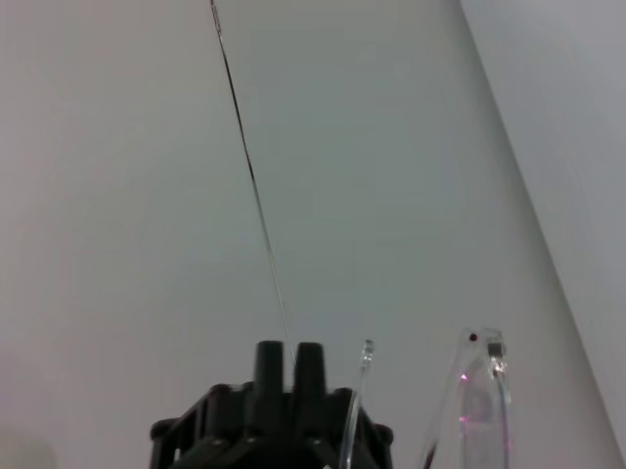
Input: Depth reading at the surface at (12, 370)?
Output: It's roughly 0.717 m from the lens.
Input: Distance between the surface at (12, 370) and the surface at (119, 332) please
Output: Close to 0.131 m.
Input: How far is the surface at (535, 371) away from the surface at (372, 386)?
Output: I get 0.206 m.
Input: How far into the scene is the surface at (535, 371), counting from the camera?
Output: Maybe 0.745 m.
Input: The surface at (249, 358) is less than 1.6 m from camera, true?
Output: Yes
